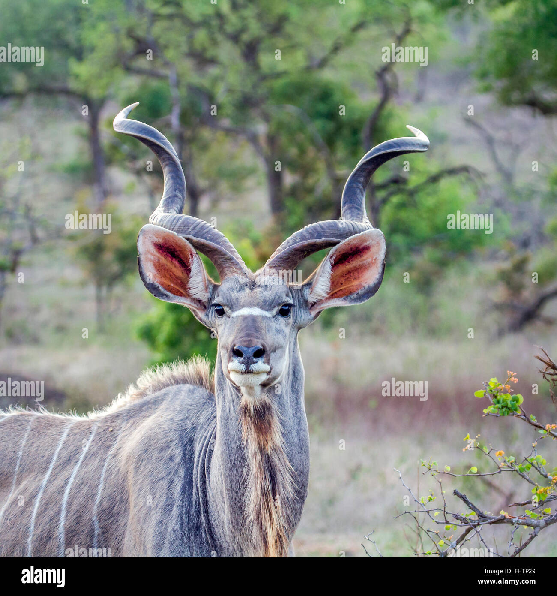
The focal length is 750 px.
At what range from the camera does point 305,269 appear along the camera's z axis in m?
14.0

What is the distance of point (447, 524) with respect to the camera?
4391 millimetres

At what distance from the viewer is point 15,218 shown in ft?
48.1

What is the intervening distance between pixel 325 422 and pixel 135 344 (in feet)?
17.3

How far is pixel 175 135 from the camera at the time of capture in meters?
14.6

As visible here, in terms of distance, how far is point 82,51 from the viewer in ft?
66.5

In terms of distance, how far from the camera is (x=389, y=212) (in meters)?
14.7

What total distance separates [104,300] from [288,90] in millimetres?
6353

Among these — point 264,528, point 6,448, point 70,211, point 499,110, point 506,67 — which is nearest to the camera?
point 264,528

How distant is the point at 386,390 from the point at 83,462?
21.4ft

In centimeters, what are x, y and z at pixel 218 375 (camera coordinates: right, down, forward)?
(-32, 42, 403)

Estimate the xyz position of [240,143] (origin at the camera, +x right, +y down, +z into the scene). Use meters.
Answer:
(-0.94, -3.79, 18.48)

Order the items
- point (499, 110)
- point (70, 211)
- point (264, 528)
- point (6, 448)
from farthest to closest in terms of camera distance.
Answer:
point (70, 211) > point (499, 110) > point (6, 448) > point (264, 528)

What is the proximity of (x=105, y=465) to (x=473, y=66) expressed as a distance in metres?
23.1

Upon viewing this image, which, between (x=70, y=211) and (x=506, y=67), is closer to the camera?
(x=506, y=67)

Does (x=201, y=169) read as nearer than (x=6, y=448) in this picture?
No

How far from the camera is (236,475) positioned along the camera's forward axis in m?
3.88

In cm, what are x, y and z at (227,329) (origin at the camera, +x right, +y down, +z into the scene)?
(-26, 16, 380)

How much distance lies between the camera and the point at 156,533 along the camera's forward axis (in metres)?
3.88

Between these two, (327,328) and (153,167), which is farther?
(153,167)

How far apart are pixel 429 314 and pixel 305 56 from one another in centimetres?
681

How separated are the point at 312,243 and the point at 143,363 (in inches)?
323

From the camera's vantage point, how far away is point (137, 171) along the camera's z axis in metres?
17.3
